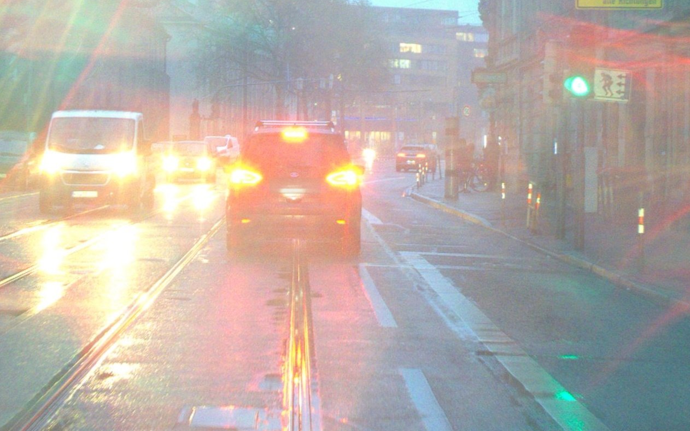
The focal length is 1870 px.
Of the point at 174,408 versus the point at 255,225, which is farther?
the point at 255,225

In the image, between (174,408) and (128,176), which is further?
(128,176)

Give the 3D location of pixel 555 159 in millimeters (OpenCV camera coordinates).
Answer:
(3237, -863, 28843)

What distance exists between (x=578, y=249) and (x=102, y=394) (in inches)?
715

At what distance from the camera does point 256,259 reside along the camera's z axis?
2448 cm

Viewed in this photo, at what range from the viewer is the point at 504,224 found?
28.9 meters

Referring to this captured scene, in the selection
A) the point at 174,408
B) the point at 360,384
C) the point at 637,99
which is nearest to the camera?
the point at 174,408

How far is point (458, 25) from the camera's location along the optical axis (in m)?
28.8

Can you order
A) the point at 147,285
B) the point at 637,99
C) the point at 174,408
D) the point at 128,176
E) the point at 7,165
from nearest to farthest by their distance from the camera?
the point at 174,408 → the point at 147,285 → the point at 637,99 → the point at 128,176 → the point at 7,165

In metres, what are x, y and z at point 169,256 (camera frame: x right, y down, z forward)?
(-2.28, 0.53, 24.25)

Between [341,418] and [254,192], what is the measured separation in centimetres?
1440

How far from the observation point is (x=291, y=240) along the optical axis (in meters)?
24.6

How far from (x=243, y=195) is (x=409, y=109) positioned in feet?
17.2

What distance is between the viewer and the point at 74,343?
14.0m

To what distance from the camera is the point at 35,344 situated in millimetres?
13805

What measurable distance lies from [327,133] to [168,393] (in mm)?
13400

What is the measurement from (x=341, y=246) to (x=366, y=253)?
1.14 feet

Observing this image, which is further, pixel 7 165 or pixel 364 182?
pixel 7 165

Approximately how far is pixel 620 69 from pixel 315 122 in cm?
1010

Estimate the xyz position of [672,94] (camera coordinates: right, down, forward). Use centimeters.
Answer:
(619, -227, 3539)

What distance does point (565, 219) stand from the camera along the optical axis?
94.4 feet

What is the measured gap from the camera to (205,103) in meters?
24.4

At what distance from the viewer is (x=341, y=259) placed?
2468cm
